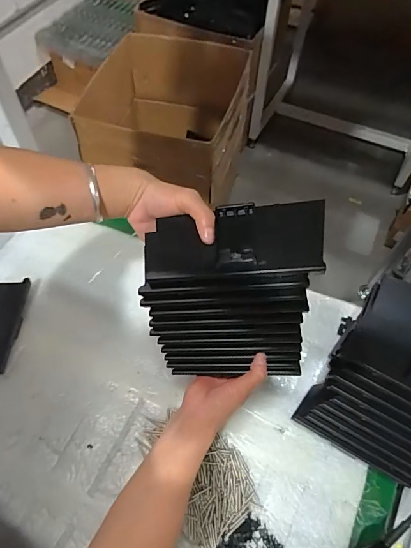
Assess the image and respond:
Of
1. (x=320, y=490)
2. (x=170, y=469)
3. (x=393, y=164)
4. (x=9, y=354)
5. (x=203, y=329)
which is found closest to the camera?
(x=170, y=469)

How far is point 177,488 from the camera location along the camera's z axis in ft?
1.120

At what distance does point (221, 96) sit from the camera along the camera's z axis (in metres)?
1.780

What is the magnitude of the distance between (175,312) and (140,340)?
8.38 inches

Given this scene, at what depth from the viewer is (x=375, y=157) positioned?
80.87 inches

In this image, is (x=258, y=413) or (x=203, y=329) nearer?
(x=203, y=329)

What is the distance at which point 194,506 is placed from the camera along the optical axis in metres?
0.431

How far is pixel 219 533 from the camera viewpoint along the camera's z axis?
1.356 feet

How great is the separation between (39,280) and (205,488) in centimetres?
45.3

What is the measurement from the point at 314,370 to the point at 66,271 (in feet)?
1.515

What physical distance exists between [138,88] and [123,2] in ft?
2.923

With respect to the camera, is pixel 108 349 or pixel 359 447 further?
pixel 108 349

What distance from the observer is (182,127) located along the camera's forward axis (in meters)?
1.894

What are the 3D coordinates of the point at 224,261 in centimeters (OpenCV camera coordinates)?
(1.8, -0.8, 36.6)

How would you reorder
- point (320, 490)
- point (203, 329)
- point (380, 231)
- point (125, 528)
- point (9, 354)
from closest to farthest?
point (125, 528)
point (203, 329)
point (320, 490)
point (9, 354)
point (380, 231)

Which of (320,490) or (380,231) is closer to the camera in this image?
(320,490)

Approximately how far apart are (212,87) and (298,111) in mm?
694

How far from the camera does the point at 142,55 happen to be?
1.757 meters

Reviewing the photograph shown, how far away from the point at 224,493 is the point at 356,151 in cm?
203.4

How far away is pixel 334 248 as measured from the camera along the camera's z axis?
1.641 meters

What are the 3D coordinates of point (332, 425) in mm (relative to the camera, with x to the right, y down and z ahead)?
(167, 202, 463)

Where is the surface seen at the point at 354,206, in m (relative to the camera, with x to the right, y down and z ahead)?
(0.738, -0.313, 1.959)

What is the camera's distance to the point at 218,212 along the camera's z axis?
0.385 m
